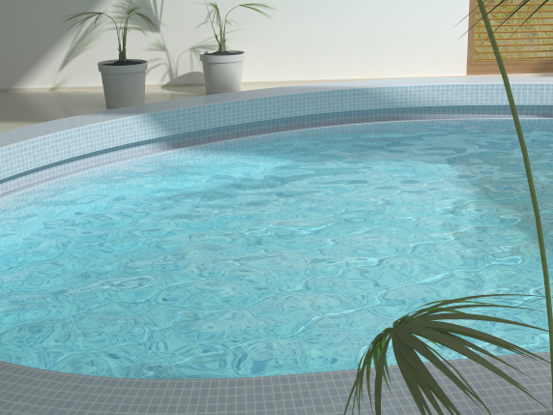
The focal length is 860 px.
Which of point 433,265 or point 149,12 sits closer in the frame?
point 433,265

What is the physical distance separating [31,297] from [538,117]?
17.4ft

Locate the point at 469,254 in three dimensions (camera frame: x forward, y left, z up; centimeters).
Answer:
(453, -102, -25)

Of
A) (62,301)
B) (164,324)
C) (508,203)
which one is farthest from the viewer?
(508,203)

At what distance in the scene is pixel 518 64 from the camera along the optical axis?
8.69 metres

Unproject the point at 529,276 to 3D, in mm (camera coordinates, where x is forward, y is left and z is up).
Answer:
(4230, -1257, -341)

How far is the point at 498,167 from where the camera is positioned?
20.3 ft

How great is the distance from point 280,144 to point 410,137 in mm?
1104

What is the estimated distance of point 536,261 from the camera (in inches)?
174

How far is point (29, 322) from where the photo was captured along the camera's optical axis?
12.7 ft

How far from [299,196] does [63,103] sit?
285cm

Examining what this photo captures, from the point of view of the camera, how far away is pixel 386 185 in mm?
5813

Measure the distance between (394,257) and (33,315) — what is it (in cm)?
183

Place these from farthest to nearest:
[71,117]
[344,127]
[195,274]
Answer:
[344,127]
[71,117]
[195,274]

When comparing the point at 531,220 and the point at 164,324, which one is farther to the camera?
the point at 531,220

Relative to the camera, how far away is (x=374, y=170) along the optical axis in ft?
20.3

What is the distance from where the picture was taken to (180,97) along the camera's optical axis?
7.70 m

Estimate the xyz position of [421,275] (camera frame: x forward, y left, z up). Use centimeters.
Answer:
(427, -72, -34)

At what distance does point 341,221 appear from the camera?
511 cm

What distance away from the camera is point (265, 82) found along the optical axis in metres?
8.32

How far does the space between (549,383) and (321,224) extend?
2.59 m

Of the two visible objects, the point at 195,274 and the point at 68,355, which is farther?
the point at 195,274

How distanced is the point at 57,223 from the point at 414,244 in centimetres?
211
